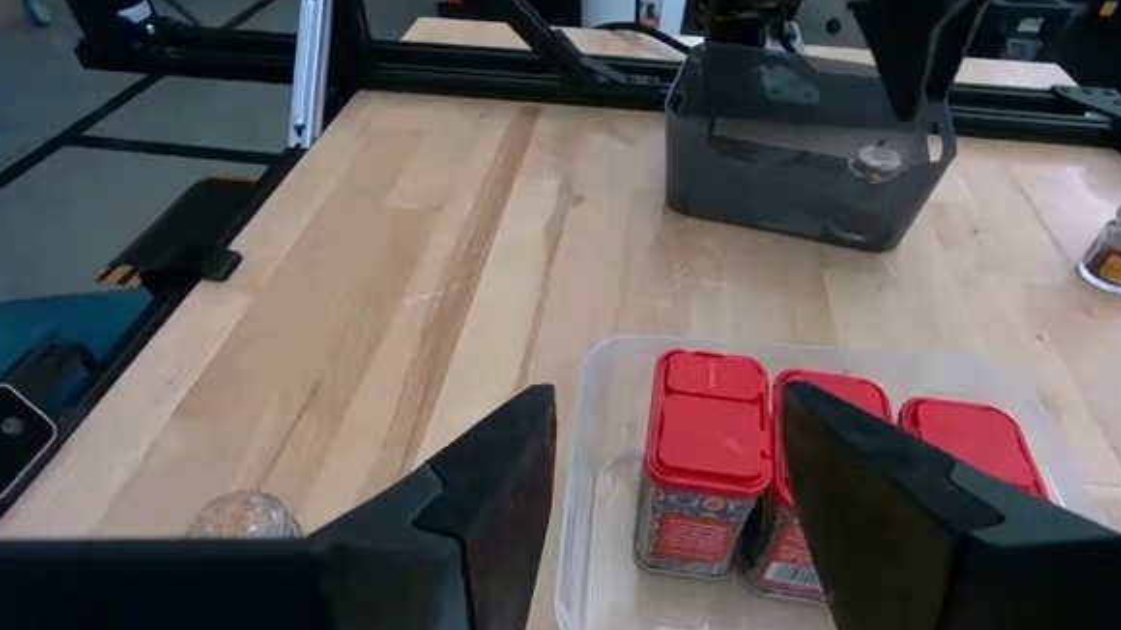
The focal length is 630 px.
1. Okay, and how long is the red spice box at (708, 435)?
9.6 cm
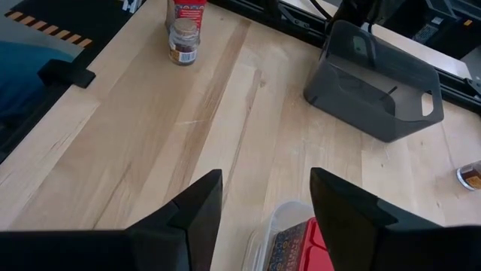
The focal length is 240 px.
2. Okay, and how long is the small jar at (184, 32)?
6.4 cm
